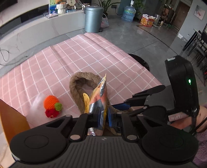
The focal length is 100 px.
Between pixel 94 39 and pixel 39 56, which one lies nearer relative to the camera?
pixel 39 56

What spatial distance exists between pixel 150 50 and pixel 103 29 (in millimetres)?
808

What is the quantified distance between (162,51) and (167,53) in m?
0.13

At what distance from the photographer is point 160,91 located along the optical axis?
0.545ft

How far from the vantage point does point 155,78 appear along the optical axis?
0.35 meters

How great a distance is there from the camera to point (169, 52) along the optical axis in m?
1.41

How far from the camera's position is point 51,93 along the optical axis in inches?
9.87

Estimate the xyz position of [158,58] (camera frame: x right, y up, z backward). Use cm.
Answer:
(76.6, 39.2, -117.4)

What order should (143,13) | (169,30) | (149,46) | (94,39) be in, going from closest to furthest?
(94,39), (149,46), (143,13), (169,30)

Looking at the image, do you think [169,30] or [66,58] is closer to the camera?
[66,58]

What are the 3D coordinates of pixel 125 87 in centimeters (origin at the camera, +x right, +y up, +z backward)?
(6.7, -0.3, -30.1)

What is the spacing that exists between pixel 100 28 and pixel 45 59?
4.269ft

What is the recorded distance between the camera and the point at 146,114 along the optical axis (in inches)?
5.06

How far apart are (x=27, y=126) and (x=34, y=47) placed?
4.006 feet

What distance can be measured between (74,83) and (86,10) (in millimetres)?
1288

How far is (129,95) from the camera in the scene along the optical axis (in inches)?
11.31

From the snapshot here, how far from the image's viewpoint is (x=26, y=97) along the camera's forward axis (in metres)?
0.23

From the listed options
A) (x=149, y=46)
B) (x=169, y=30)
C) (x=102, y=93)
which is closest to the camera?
(x=102, y=93)

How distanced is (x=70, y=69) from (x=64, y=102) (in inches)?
4.77

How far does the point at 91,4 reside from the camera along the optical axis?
1228mm

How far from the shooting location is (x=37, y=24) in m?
0.77

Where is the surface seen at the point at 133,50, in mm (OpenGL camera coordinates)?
(371, 466, -1152)
